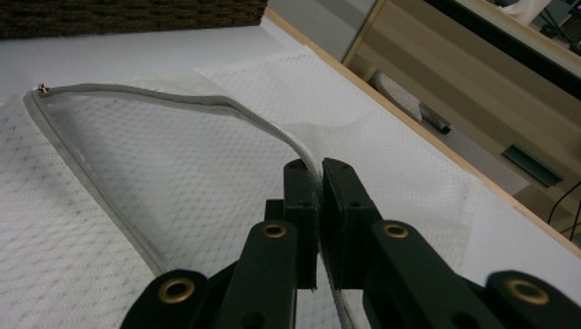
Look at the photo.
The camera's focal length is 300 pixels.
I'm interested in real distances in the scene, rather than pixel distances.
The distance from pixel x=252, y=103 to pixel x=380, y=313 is 24 cm.
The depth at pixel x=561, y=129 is 107 cm.
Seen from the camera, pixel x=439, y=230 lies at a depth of 26 cm.
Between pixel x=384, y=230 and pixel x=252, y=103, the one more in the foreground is pixel x=384, y=230.
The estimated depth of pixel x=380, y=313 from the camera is 7 cm.
